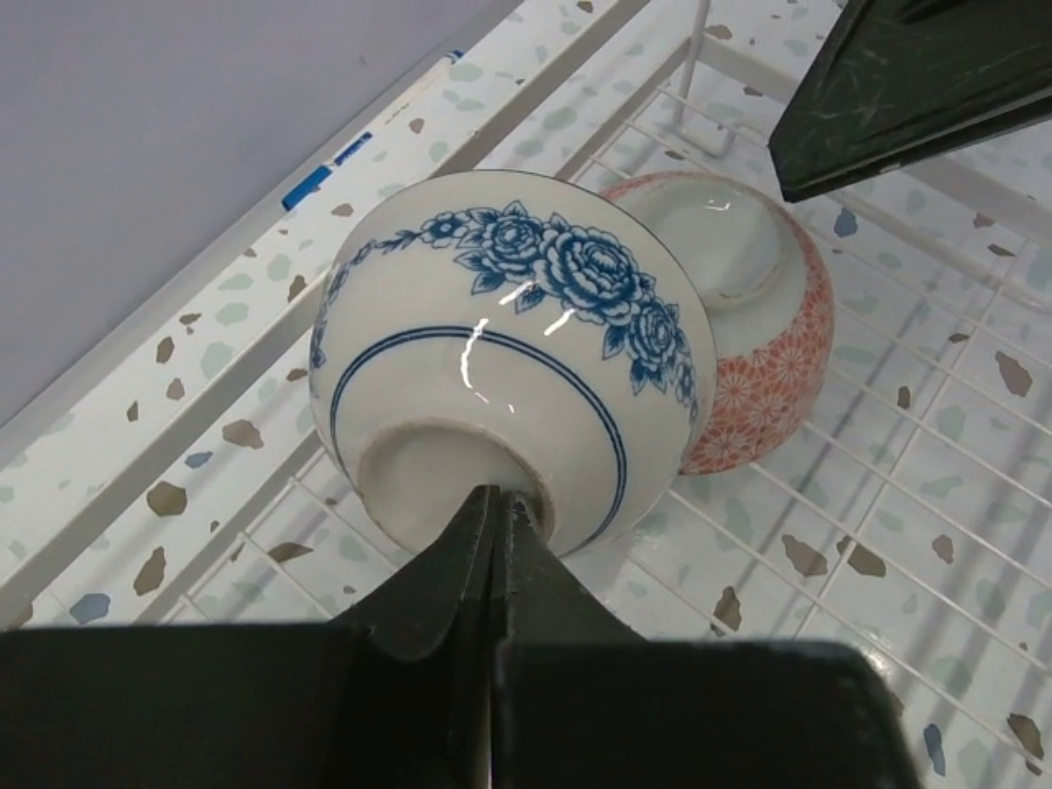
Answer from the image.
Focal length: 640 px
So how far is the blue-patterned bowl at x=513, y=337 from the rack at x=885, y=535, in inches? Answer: 8.2 in
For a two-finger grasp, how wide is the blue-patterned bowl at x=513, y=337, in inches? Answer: 2.8 in
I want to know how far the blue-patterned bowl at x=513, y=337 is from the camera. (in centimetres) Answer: 13.3 cm
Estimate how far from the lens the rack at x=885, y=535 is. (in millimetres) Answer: 261 mm
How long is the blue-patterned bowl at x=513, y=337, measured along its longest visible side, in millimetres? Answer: 101 mm
